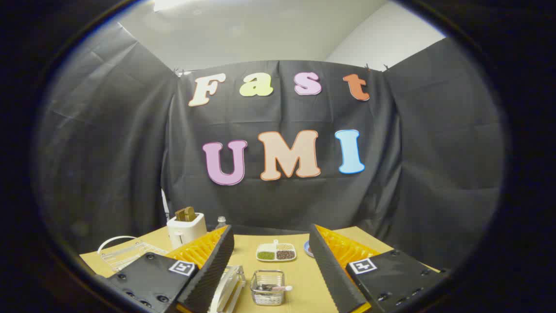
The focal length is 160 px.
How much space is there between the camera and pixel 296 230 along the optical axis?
2.900 ft

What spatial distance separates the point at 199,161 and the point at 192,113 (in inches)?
16.81

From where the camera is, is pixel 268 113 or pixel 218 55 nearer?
pixel 268 113

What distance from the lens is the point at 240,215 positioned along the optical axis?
3.027 feet

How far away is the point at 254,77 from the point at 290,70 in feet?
0.960

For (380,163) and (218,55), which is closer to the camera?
(380,163)

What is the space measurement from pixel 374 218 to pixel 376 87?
1158 mm

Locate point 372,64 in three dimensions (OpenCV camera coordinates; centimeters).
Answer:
(100.1, -113.6, 117.3)

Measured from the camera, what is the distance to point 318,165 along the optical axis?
0.949 meters

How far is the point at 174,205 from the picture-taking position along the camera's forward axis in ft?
3.017

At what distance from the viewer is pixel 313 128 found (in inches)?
39.33

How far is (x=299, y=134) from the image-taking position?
0.994 metres

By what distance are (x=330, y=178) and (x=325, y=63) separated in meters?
1.089

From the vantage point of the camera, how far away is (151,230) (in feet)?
2.381

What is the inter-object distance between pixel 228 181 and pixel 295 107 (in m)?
0.714

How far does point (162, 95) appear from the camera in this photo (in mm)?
924

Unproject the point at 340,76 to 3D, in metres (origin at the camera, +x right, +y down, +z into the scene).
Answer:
(0.506, -0.755, 1.075)

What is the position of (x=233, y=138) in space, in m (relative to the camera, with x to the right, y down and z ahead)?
(-0.284, -0.134, 1.002)

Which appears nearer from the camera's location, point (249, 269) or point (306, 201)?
point (249, 269)

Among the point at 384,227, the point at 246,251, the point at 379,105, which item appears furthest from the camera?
the point at 379,105

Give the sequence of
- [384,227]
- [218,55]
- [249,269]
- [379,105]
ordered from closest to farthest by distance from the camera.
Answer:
[249,269], [384,227], [379,105], [218,55]

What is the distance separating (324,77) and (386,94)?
541 millimetres

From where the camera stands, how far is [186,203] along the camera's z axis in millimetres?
932
